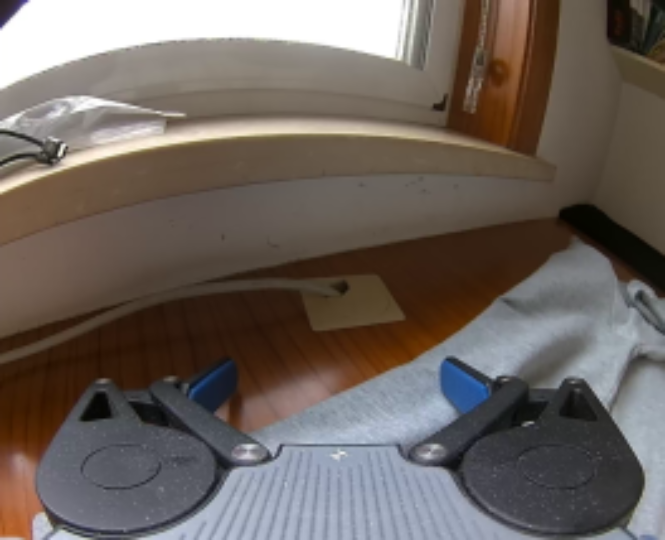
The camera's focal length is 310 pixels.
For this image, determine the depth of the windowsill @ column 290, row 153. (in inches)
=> 6.5 in.
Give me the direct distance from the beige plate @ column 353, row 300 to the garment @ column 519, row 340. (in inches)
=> Close to 4.9 in.
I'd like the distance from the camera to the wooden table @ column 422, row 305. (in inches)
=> 9.3 in from the camera.
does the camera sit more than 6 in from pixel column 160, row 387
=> no
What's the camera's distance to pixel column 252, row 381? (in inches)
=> The depth is 6.4 in.
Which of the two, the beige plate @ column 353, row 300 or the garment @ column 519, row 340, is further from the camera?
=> The beige plate, I'd say.
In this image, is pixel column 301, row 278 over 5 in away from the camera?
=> yes
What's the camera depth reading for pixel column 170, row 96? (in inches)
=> I'd estimate 8.1 in.
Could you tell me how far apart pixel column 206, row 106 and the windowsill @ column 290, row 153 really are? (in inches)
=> The distance is about 5.5 in.
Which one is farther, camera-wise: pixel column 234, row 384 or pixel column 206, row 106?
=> Pixel column 206, row 106 is the more distant one.
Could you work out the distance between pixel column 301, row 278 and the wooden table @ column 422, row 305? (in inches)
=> approx 3.8 in
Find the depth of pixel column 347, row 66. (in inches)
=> The depth is 10.7 in.
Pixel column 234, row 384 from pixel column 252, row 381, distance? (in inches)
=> About 1.1 in, straight-line.
